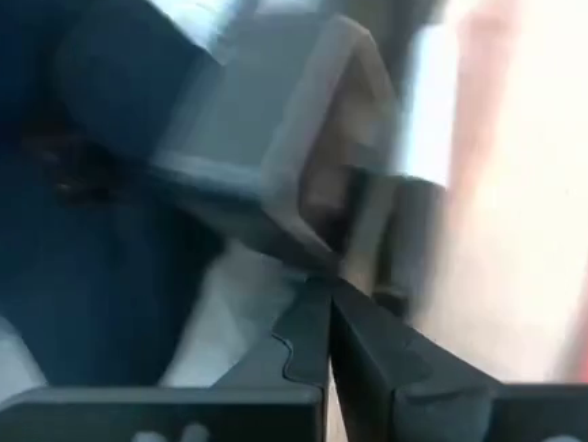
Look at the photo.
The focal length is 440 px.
**Question:** Can you tell how far the point at 361,165 is from the camera?
Options: 16 cm | 11 cm
**Answer:** 11 cm

**Question:** How much depth separates the point at 356,425 from the point at 423,63?
Options: 5 cm | 21 cm | 10 cm | 44 cm
**Answer:** 5 cm

**Question:** Report the depth value at the point at 503,358.
Options: 10 cm | 21 cm
**Answer:** 10 cm

**Question:** What depth does the camera see the point at 326,223 at?
Options: 37 cm | 19 cm | 10 cm | 71 cm
**Answer:** 10 cm

**Question:** Check whether the distance from the camera to the point at 564,178 is below 5.9 cm.
Options: Yes | No
**Answer:** No

**Question:** The point at 332,433 — depth?
Options: 3 cm | 5 cm | 1 cm | 10 cm
**Answer:** 10 cm

**Question:** If you stretched a string from the point at 503,358 straight to the point at 356,425, how long would it be?
Options: 4 cm | 6 cm
**Answer:** 4 cm

